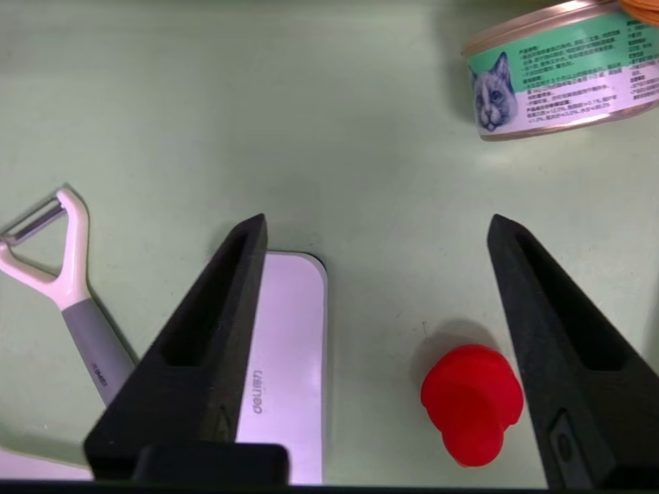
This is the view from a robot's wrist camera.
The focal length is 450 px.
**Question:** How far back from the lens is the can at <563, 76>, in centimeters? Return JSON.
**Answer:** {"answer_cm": 13.5}

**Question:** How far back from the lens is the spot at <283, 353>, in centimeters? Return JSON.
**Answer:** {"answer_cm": 20.6}

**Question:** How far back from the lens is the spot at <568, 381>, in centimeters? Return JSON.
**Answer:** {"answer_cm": 8.2}

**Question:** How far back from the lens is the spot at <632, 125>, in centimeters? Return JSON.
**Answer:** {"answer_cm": 18.8}

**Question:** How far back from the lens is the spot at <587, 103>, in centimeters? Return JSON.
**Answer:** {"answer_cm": 13.6}

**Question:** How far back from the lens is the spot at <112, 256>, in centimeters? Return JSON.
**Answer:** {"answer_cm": 24.9}

